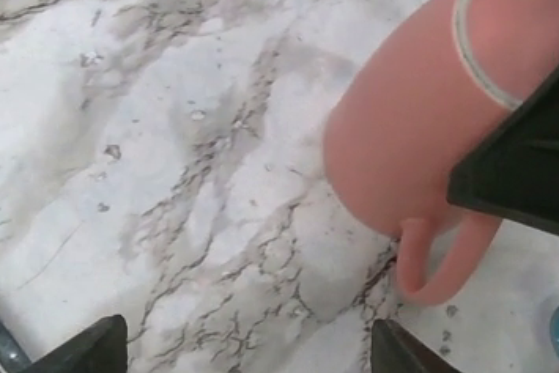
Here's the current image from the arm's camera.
Input: Gust hitting the pink mug on its centre-facing side: would it move right or left in the photo?
Output: right
Input: If the robot turned its wrist camera as little as possible so that the pink mug just slipped out of view, would it turn left or right?
Output: left
